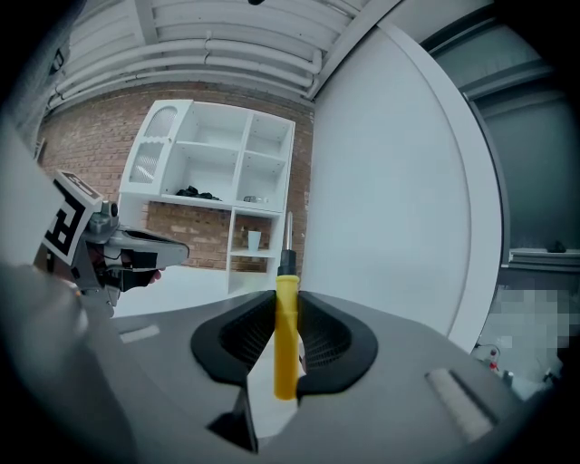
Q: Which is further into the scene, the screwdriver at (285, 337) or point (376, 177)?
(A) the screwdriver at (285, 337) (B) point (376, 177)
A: (B) point (376, 177)
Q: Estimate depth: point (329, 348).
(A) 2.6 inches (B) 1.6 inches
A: (A) 2.6 inches
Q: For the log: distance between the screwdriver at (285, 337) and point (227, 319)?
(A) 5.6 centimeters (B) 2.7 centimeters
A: (A) 5.6 centimeters
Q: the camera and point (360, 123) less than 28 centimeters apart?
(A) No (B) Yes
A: (A) No
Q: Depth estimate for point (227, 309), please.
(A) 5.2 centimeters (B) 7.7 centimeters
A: (B) 7.7 centimeters
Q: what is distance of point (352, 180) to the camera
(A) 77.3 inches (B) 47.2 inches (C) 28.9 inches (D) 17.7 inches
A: (C) 28.9 inches
